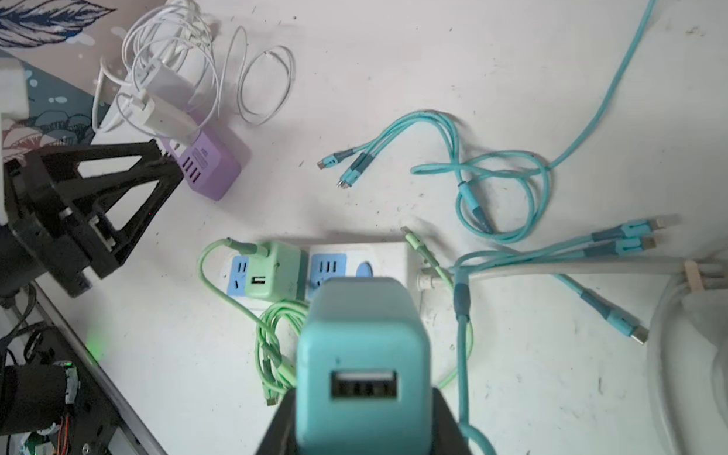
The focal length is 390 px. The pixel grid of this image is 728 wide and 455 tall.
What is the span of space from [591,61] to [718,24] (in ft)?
0.251

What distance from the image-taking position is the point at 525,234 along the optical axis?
0.926 feet

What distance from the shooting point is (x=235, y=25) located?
1.702 ft

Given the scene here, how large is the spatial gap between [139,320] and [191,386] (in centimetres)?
11.5

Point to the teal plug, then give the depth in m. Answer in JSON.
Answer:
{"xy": [365, 353], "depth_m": 0.077}

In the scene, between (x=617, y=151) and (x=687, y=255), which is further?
(x=617, y=151)

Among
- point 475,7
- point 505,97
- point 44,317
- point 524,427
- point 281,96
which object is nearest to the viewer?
point 524,427

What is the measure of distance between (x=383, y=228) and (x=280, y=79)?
0.227m

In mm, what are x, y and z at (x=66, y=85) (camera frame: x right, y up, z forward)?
(-488, 220, 625)

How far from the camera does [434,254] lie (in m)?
0.313

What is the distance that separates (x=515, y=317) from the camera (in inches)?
10.91

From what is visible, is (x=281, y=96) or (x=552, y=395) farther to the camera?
(x=281, y=96)

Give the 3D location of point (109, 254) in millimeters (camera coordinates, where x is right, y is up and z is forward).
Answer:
(-176, -16, 276)

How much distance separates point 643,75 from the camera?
0.270 meters

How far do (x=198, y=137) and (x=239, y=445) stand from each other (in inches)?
11.57

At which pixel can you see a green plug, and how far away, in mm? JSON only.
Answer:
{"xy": [274, 271], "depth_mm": 291}

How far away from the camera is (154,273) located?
1.526 feet

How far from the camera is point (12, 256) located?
257 millimetres

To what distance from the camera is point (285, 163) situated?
0.411 metres
